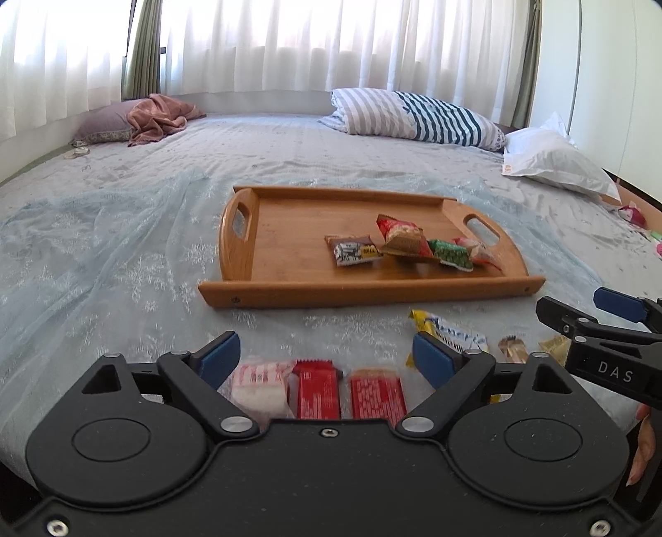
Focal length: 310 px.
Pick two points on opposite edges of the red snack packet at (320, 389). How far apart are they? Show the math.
Actual size: about 2.6 cm
Endpoints: (297, 391), (338, 388)
Apparent size = sqrt((338 - 297)^2 + (391 - 388)^2) = 41 px
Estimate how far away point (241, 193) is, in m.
0.404
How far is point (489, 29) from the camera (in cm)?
132.4
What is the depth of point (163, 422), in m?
0.055
